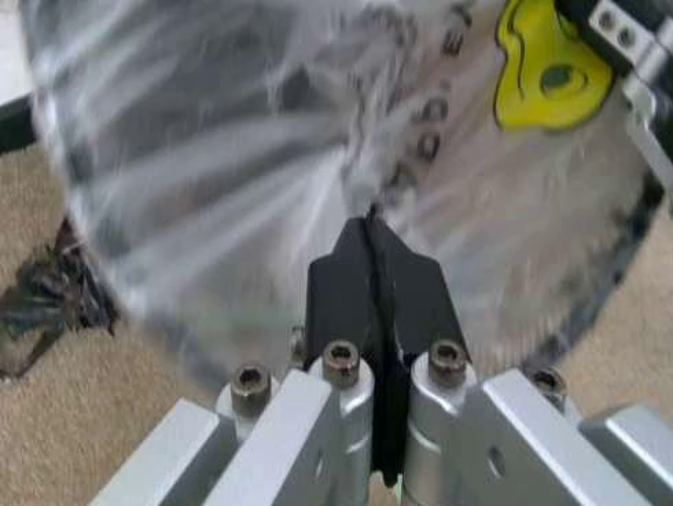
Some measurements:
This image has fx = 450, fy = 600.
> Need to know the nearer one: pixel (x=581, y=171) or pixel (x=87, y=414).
Pixel (x=581, y=171)
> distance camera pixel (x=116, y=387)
Roughly 0.434 m
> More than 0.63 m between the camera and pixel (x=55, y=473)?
Nope
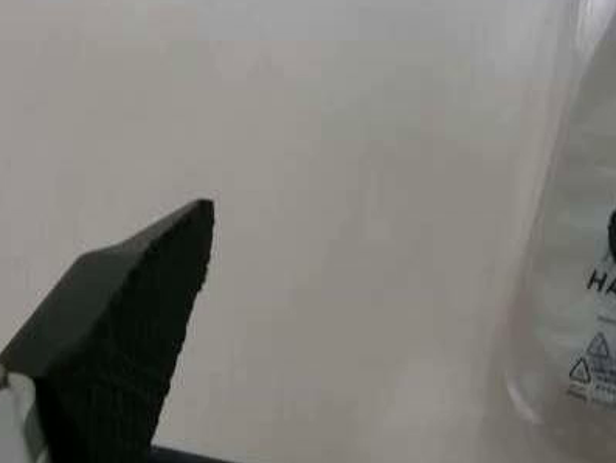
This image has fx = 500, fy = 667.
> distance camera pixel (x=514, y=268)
Roughly 0.450 m
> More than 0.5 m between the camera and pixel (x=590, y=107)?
Nope
